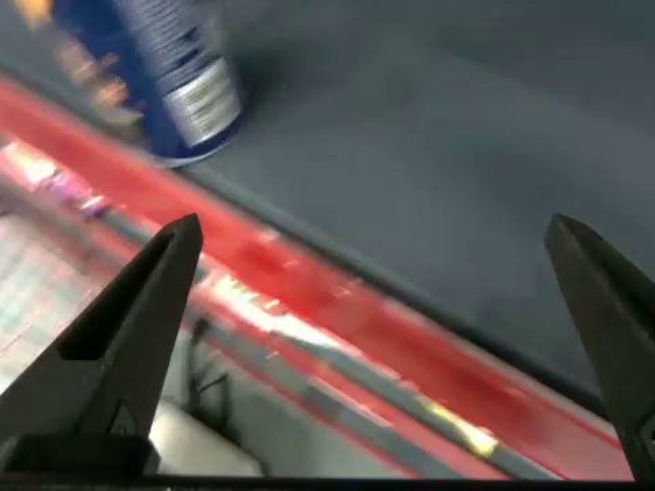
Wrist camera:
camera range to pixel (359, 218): 21.2 centimeters
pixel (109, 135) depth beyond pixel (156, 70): 6.5 centimeters
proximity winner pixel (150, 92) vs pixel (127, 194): pixel (150, 92)
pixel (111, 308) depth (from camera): 8.7 centimeters
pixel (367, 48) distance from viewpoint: 26.0 centimeters
